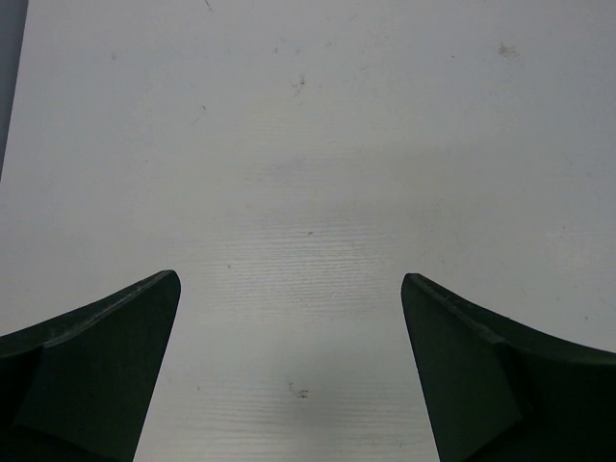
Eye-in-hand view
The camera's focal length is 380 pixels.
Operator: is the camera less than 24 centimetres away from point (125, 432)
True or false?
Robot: True
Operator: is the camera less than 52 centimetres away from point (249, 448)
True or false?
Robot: True
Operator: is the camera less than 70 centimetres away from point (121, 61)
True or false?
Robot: True
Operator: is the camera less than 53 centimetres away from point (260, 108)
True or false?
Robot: True
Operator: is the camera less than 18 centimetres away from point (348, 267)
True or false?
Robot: False
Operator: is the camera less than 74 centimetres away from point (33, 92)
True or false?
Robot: True
